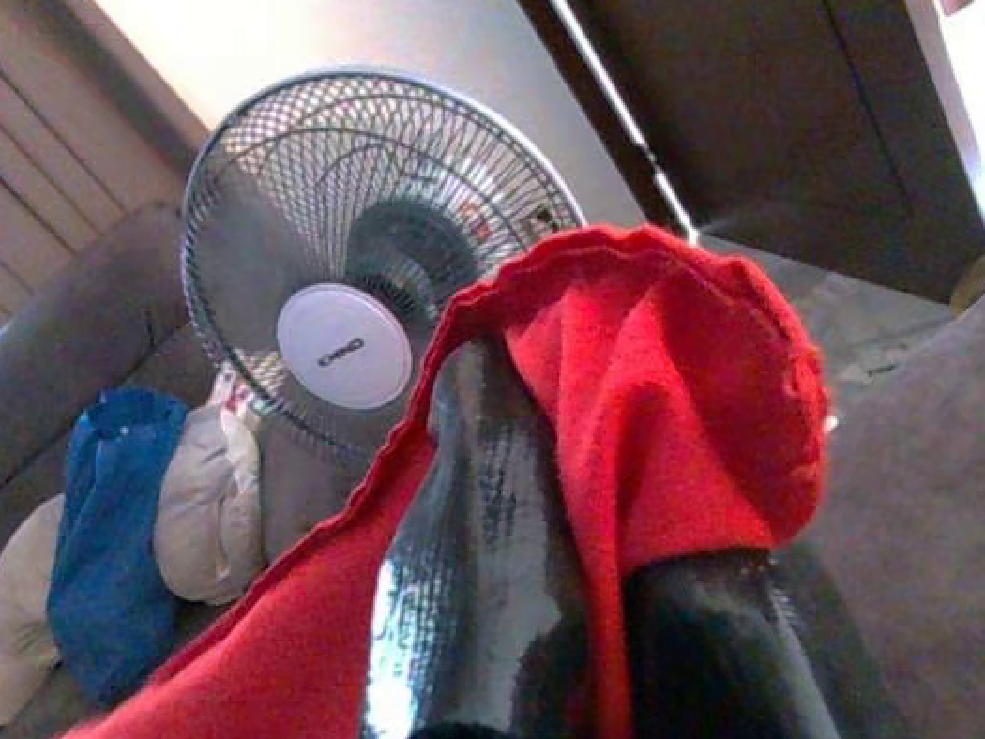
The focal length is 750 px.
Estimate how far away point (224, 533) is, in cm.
100.1
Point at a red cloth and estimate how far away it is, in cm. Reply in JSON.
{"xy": [670, 368], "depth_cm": 6.5}
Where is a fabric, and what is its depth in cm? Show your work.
Pixel: (113, 606)
Opposite edges: (107, 702), (122, 389)
Size in the image = sqrt((122 - 107)^2 + (702 - 389)^2) = 313 px
Real size ≈ 43.2 cm
Distance = focal length * real size / size in the image = 750 * 43.2 / 313 = 103.5 cm
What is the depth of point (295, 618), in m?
0.104
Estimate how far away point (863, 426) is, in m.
0.448
